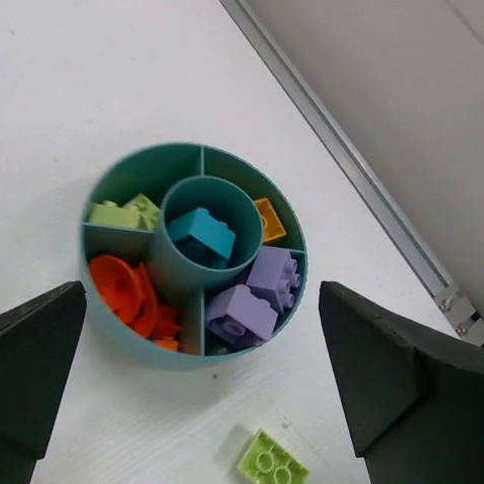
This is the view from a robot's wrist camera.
Centering the tool tip on the pale green lego at pixel (x=266, y=463) calls for a sideways translation of 43 mm right.
Distance from the fingertips to the lime green brick at pixel (x=105, y=214): 128 mm.
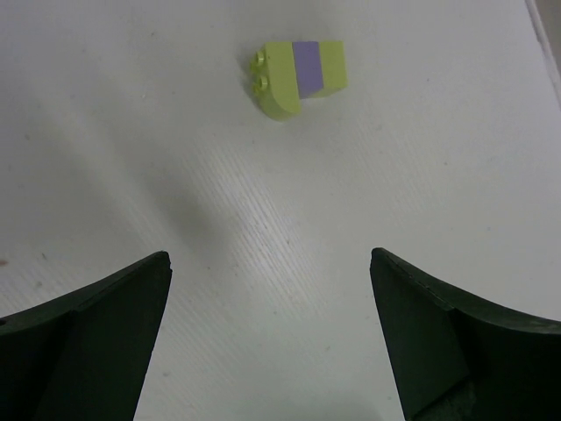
Centering the tool tip on the purple brick calls for a sideways translation of 23 mm right.
